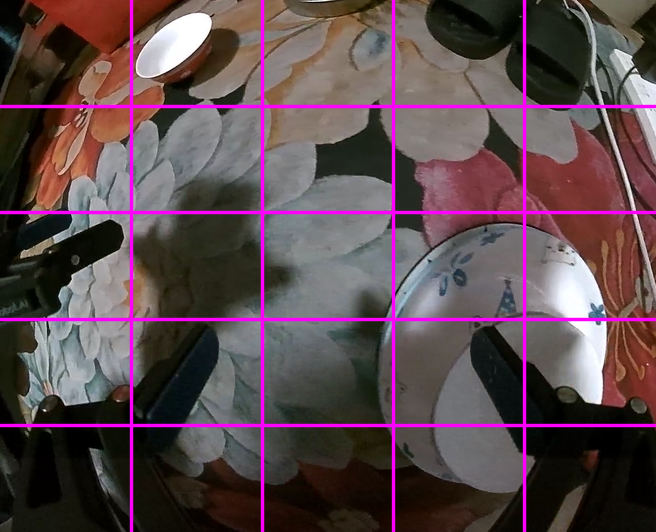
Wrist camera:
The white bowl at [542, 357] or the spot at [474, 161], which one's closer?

the white bowl at [542, 357]

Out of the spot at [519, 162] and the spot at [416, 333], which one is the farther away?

the spot at [519, 162]

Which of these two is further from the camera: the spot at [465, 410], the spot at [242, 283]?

the spot at [242, 283]

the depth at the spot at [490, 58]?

about 25 cm

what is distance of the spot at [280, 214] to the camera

about 26 cm

